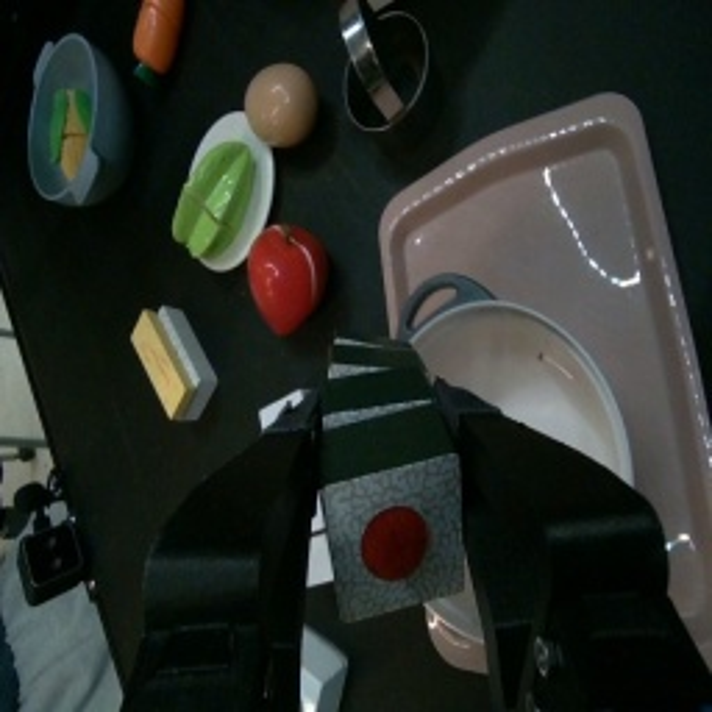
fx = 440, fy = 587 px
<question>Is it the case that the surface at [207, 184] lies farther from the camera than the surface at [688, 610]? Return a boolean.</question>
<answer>True</answer>
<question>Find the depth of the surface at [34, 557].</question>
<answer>42.4cm</answer>
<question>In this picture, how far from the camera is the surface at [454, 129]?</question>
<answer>28.2cm</answer>
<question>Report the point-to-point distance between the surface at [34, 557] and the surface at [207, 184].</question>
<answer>32.9cm</answer>
